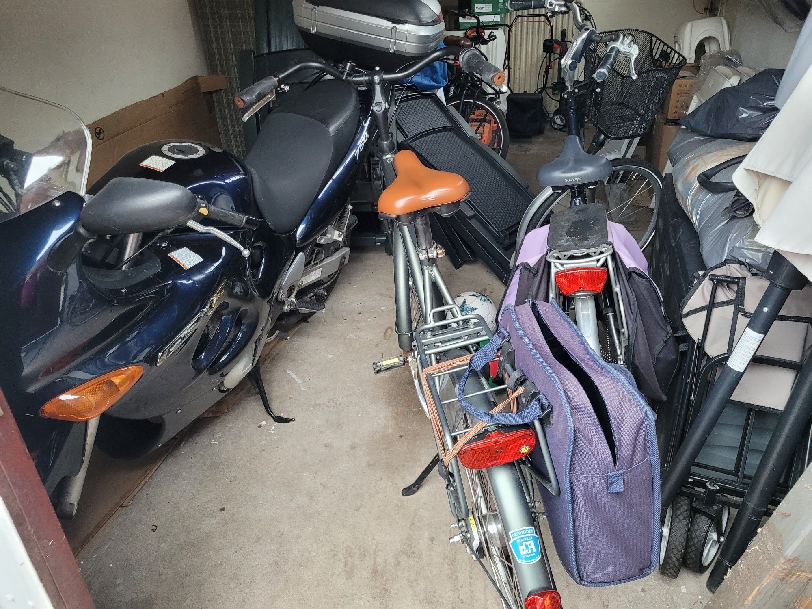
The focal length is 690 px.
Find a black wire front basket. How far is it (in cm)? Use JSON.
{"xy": [628, 92], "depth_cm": 228.7}
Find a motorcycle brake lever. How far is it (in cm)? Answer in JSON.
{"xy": [218, 236], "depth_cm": 129.3}
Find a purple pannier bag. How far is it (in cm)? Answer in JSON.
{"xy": [590, 449], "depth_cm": 98.9}
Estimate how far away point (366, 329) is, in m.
2.119
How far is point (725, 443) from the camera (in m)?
1.278
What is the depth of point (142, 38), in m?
2.370
